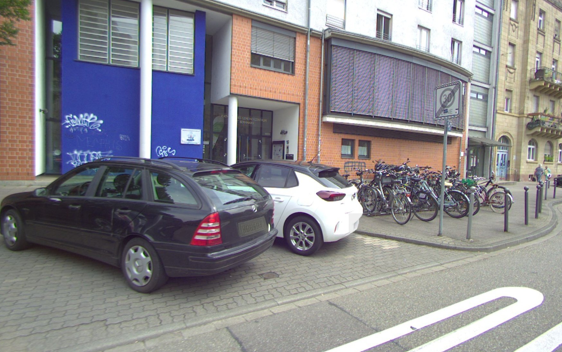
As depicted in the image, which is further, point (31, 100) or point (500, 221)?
point (31, 100)

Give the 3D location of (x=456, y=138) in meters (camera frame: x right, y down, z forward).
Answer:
(12.76, -2.60, 22.81)

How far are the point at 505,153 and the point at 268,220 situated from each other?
29.6 metres

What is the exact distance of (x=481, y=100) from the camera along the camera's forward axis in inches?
977

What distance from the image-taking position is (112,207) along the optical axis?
12.2 feet

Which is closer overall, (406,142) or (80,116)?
(80,116)

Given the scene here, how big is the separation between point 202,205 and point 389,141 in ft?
57.5

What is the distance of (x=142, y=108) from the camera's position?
40.2ft

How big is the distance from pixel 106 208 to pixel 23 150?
9308mm

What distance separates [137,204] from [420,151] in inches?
802

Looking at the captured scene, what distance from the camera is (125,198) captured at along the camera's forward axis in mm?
3713

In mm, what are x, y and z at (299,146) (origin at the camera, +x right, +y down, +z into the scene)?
(943, -1404, 15832)

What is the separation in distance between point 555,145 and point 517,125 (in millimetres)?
9777

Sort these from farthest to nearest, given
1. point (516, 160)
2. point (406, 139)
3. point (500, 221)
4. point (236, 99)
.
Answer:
1. point (516, 160)
2. point (406, 139)
3. point (236, 99)
4. point (500, 221)

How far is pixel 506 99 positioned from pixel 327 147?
19.7m

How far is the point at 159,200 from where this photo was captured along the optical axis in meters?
3.59

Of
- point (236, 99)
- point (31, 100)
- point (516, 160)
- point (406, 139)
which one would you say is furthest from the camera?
point (516, 160)

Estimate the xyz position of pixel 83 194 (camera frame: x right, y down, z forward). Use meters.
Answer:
(-2.54, 0.22, 4.13)

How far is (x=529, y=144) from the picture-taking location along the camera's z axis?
2841cm

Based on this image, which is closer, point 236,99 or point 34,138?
point 34,138

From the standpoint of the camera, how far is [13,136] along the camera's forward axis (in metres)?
10.2

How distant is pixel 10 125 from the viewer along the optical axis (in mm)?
10171

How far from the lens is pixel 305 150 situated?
52.7ft
